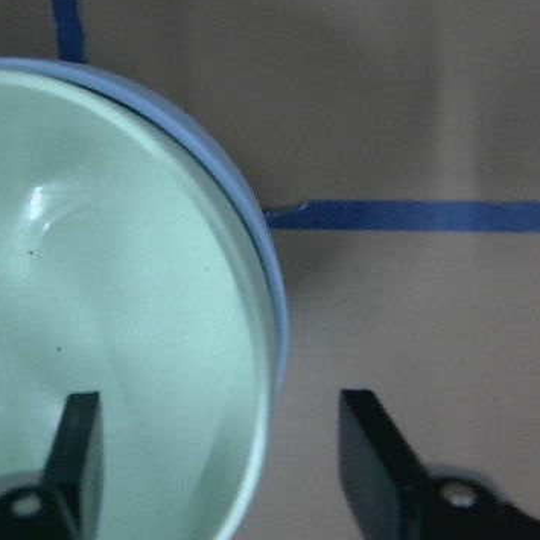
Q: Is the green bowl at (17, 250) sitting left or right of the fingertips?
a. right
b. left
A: b
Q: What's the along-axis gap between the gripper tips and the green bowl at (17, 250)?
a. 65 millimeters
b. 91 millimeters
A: a
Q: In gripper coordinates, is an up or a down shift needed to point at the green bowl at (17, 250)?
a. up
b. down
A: a
